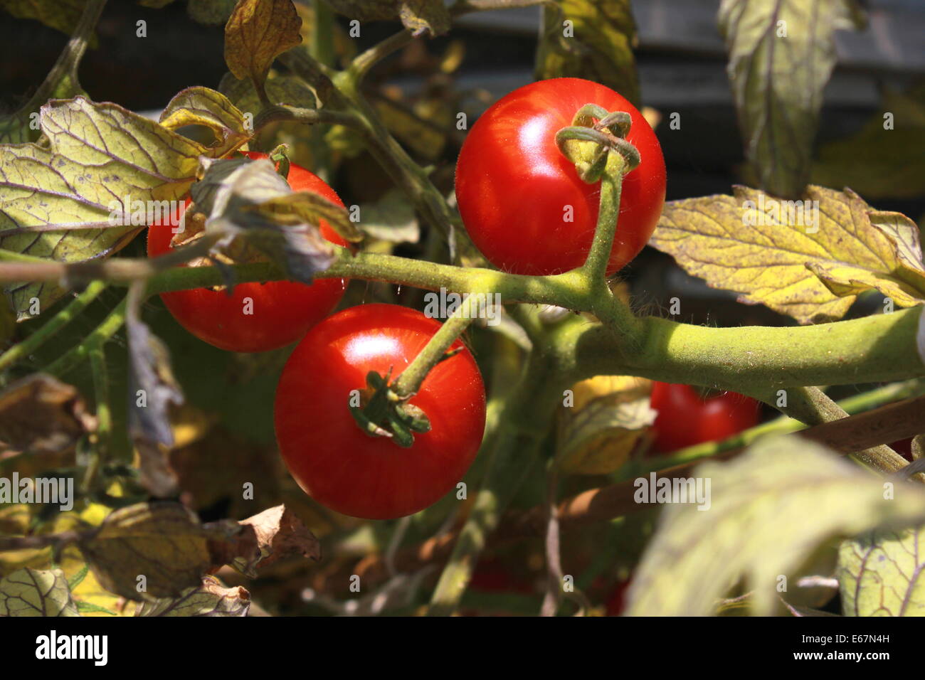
Operator: Width across the tomato cluster, please. (Unit: centimeters)
Robot: Approximately 9 cm.
Operator: The ripe red tomato at 339,436 — how wide is it in reality (centimeters)?
Robot: Approximately 4 cm.
Operator: What's the camera depth reading for the tomato cluster (centimeters)?
Robot: Approximately 23 cm.
